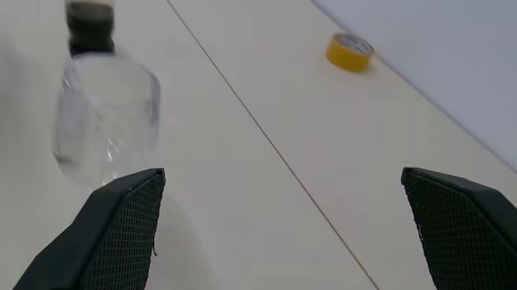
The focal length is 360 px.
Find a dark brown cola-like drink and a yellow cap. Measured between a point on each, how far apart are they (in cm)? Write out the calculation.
Dark brown cola-like drink: at (90, 18), depth ≈ 43.0 cm
Yellow cap: at (349, 52), depth ≈ 63.7 cm
Offset in the image plane ≈ 37.0 cm
Depth offset = 63.7 - 43.0 = 20.7 cm
Distance = √(offset in the image plane² + depth offset²) = √(37.0² + 20.7²) = 42.4 cm
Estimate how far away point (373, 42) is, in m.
0.741
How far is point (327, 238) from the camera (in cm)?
36.9
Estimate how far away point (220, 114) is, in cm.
47.2
